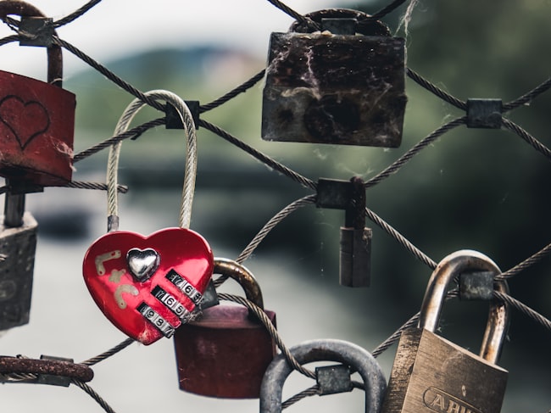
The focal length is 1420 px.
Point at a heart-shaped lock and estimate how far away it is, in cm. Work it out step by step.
Position in the image: (149, 260)
Opposite edges: (141, 342), (164, 92)
Span in the image = √((164 − 141)² + (342 − 92)²) = 251 px
Actual span ≈ 7.8 cm
Depth = focal length × actual span / span in the image = 1420 × 7.8 / 251 = 44.1 cm
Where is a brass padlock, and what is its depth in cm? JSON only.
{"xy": [448, 376], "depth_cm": 45.0}
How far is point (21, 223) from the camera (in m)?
0.520
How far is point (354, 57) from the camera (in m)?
0.451
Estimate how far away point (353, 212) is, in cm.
47.6
